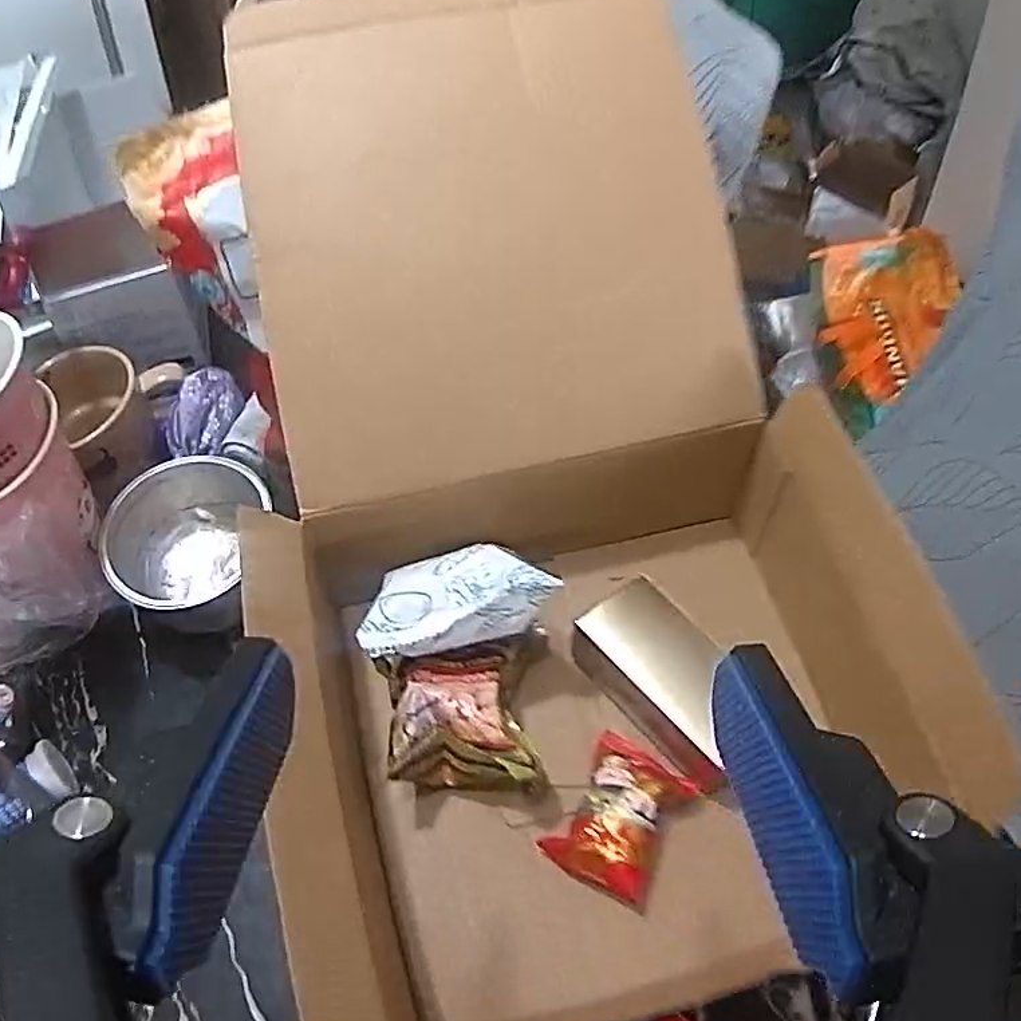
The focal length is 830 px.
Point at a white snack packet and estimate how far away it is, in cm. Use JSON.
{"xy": [480, 594], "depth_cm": 34.7}
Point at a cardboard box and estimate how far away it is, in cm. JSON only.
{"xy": [509, 346], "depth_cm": 37.3}
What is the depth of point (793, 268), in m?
1.422
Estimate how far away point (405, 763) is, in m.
0.330
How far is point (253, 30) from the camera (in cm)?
35.3
